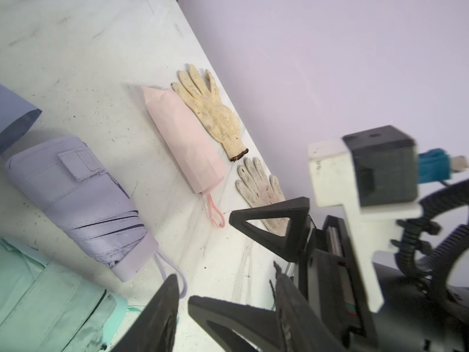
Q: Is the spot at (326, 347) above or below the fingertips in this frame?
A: Below
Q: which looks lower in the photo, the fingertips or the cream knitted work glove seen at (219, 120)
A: The fingertips
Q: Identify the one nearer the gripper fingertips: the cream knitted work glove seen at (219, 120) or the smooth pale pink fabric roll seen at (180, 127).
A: The smooth pale pink fabric roll
